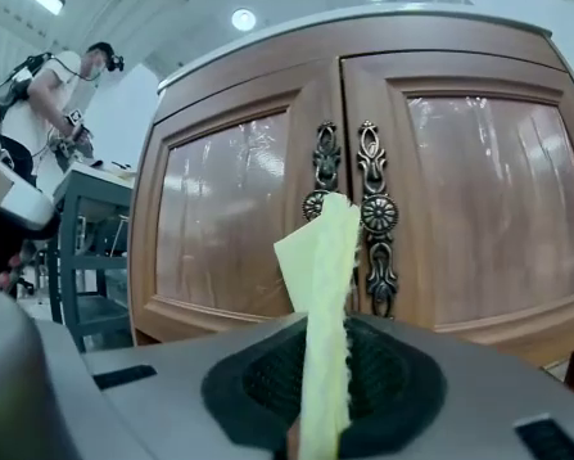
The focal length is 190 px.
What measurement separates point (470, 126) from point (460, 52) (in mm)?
85

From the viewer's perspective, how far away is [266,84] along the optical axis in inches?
6.42

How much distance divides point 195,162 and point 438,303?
0.803 ft

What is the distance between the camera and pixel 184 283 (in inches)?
7.28

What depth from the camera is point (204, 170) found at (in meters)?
0.188

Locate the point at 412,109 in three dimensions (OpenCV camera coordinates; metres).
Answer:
(0.089, -0.089, 0.107)

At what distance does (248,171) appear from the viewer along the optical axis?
16.4cm

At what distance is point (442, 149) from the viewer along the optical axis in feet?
0.319

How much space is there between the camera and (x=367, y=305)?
4.39 inches

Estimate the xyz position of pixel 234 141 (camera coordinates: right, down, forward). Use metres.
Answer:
(-0.052, -0.082, 0.176)

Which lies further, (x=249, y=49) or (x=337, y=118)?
(x=249, y=49)

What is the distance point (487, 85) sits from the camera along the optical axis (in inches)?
3.09

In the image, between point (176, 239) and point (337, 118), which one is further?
point (176, 239)

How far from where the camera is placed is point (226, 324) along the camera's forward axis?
0.162 meters

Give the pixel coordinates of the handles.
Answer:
(365, 215)

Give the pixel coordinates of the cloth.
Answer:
[330,257]

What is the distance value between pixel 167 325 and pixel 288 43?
0.330 m

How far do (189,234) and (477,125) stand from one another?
26.3 centimetres
